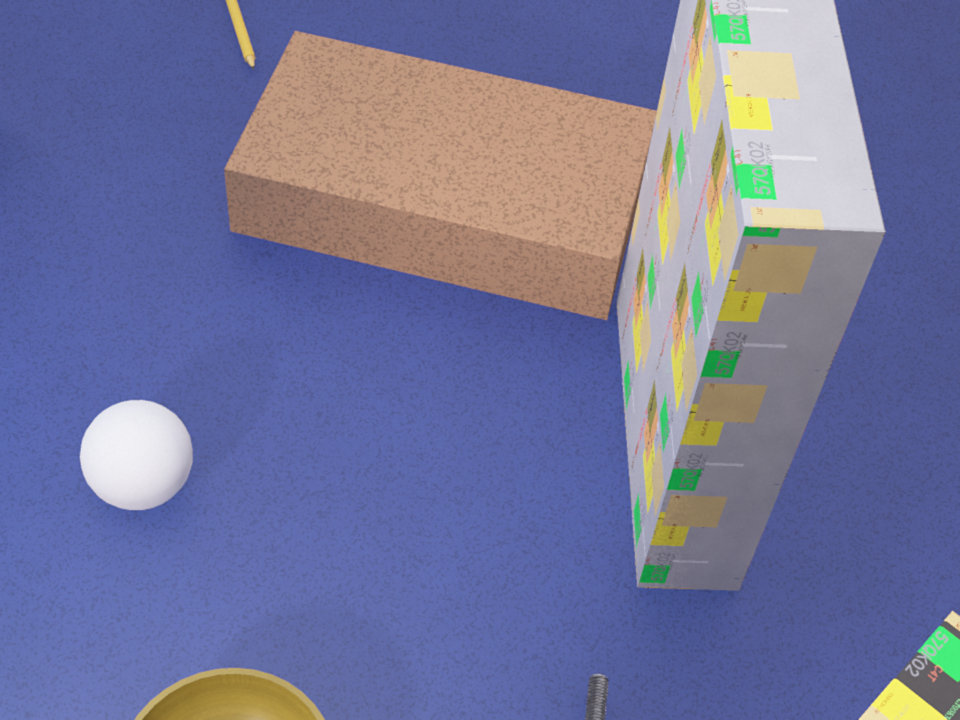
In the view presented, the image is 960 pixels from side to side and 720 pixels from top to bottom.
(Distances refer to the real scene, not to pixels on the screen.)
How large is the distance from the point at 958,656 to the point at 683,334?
243 mm

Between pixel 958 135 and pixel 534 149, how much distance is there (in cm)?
31.0

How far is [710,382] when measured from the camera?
64.2cm

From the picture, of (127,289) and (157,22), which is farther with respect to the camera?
(157,22)

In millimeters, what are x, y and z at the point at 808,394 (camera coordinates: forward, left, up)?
(649, -141, -15)

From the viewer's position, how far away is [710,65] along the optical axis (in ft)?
2.11

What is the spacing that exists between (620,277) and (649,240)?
128mm

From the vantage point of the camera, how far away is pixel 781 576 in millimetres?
794

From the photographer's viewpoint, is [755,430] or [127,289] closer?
[755,430]

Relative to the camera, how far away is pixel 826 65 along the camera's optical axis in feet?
2.04

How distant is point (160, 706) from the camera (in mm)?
695

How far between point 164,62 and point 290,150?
172mm

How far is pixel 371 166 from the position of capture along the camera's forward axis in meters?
0.88

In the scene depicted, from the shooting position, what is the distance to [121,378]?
845 millimetres

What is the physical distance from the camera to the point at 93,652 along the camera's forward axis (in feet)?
2.44

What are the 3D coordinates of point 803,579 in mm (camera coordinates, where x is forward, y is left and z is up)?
(794, -170, -115)

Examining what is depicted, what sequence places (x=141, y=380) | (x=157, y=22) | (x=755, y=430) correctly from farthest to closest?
(x=157, y=22), (x=141, y=380), (x=755, y=430)
